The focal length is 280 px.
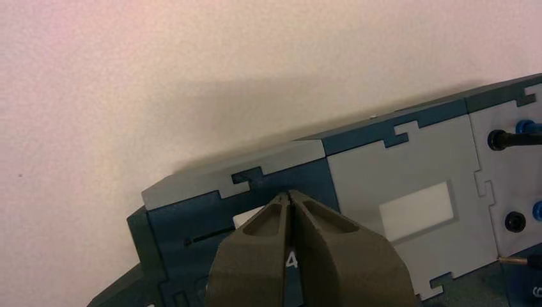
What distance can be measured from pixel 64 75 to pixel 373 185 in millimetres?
235

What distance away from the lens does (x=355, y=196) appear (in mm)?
161

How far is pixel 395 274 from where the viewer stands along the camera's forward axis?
2.75 inches

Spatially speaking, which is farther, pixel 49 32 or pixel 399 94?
pixel 399 94

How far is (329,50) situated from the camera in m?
0.247

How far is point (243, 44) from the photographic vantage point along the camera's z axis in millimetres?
233

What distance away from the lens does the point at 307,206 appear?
0.115 m

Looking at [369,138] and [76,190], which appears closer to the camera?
[369,138]

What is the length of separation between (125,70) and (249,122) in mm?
105

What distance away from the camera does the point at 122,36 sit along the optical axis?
0.705 ft

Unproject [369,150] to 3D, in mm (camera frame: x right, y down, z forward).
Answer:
(58, -2, 162)

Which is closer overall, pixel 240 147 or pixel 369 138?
pixel 369 138

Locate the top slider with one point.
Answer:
(247,217)

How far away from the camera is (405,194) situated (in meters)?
0.168

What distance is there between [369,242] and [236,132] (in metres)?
0.168

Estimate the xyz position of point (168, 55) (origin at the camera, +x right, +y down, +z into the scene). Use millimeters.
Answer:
(-82, -79, 222)

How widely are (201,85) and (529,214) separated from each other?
254 millimetres

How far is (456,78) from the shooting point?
0.272 m
